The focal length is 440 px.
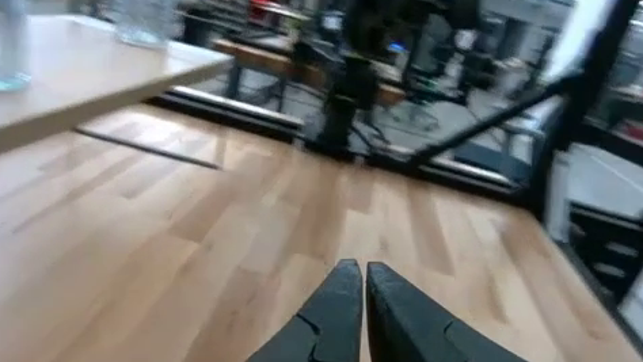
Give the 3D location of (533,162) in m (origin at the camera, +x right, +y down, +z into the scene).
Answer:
(0.362, -0.032, 0.744)

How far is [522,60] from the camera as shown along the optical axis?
3.935m

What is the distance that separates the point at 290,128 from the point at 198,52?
1.024ft

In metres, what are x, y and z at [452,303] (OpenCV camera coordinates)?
(0.130, 0.121, 0.425)

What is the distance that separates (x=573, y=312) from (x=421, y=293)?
0.473 meters

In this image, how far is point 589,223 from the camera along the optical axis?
2.515 feet

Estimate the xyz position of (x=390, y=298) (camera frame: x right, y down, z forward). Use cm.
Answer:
(1.3, 2.2, 8.2)

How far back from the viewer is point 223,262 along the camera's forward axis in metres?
0.403

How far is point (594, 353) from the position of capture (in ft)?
1.310

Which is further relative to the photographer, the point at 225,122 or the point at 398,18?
the point at 225,122

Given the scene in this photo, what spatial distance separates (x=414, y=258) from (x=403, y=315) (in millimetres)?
435

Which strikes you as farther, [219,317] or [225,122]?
[225,122]

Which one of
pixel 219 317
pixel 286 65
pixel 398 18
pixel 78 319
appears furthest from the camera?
pixel 286 65

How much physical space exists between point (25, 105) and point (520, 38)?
435.5 cm

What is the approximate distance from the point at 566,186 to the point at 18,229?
2.378 ft

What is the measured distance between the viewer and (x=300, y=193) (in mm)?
589

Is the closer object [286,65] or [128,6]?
[128,6]

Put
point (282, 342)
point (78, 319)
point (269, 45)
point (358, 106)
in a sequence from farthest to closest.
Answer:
point (269, 45)
point (358, 106)
point (78, 319)
point (282, 342)

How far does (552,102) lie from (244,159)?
50.9cm

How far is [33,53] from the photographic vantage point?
13.69 inches

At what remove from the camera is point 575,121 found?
2.293ft

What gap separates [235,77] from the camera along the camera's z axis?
1.856m

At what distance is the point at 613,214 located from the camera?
798 mm
